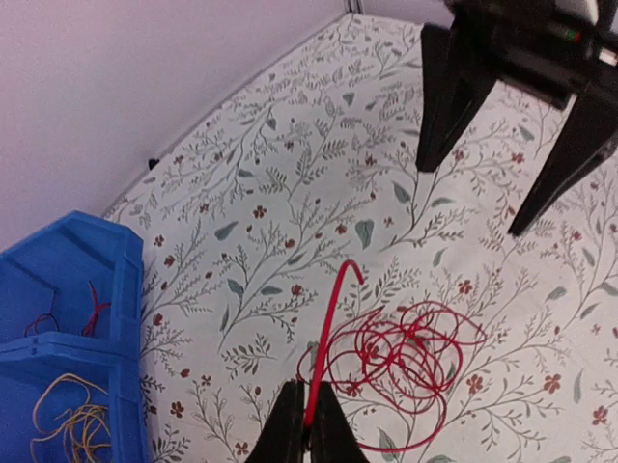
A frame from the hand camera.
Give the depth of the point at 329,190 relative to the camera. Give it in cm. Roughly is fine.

Close to 37 cm.

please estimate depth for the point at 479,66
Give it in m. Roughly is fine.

0.15 m or so.

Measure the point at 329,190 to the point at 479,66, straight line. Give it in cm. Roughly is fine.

Just about 24 cm.

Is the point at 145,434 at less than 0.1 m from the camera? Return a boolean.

False

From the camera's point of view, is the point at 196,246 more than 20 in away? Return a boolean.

False

